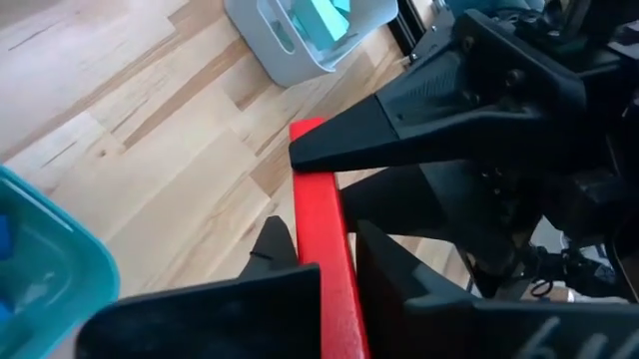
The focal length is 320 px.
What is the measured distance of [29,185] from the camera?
0.179m

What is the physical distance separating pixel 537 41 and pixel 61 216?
0.246 metres

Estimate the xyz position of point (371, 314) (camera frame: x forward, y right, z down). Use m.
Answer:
(0.080, 0.012, 0.033)

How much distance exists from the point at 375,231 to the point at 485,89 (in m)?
0.058

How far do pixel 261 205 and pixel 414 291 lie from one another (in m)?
0.310

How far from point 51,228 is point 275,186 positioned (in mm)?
206

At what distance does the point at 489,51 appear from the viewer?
0.317ft

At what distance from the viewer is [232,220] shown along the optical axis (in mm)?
339

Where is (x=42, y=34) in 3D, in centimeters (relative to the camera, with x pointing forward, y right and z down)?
(25.0, -21.8, -11.6)

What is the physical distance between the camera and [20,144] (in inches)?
9.31

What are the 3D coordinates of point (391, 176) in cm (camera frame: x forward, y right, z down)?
(14.5, 3.1, -0.3)

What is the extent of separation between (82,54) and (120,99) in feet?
0.141

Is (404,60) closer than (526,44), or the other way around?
(526,44)

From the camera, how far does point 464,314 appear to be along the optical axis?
0.126 feet

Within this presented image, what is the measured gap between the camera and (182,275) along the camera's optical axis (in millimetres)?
303

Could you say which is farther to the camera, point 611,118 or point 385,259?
point 611,118

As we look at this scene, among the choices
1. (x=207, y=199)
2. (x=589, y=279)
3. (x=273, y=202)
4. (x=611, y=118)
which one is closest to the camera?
(x=611, y=118)

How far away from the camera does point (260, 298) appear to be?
0.044 m

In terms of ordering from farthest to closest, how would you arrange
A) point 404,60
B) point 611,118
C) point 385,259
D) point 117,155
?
point 404,60 > point 117,155 > point 611,118 > point 385,259

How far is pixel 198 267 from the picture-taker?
0.313 meters

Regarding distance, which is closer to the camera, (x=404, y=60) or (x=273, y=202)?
(x=273, y=202)

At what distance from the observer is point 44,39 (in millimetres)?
251
